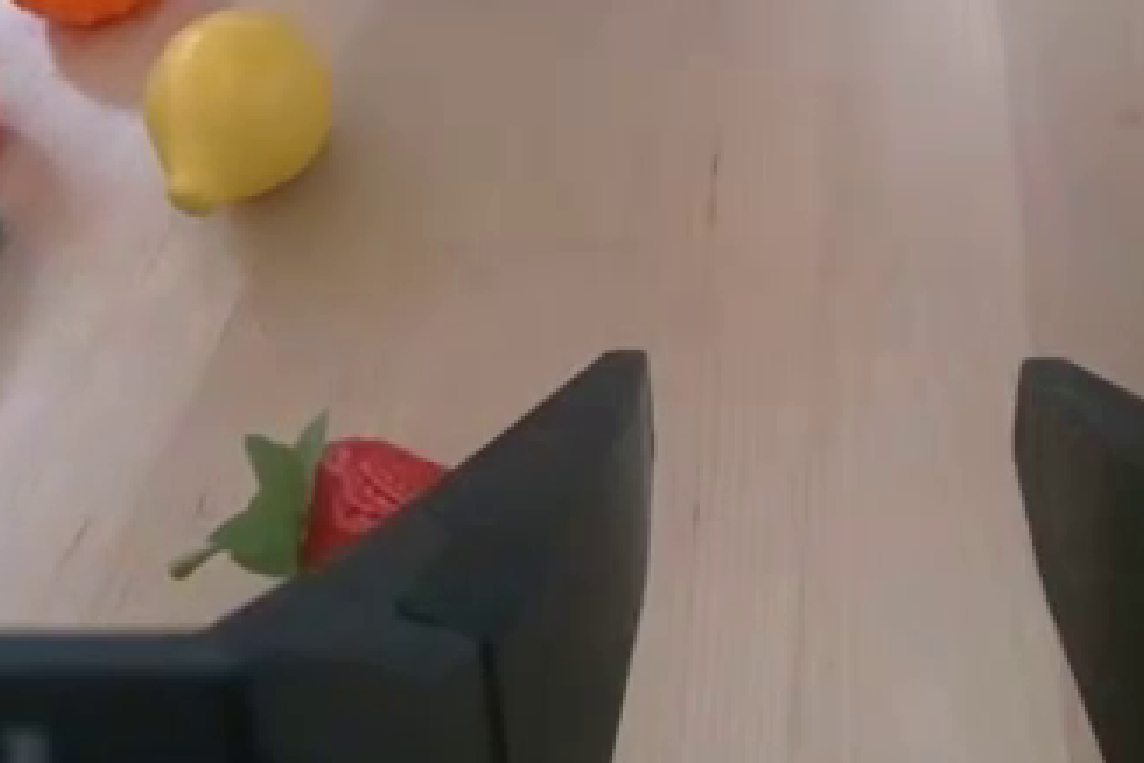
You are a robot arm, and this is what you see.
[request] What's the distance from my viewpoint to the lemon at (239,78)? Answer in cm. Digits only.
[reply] 27.7
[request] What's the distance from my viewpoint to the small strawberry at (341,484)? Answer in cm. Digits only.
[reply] 21.2
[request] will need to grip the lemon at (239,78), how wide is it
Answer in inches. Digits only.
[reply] 1.7
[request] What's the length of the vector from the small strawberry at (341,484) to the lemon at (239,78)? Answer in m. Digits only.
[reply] 0.117
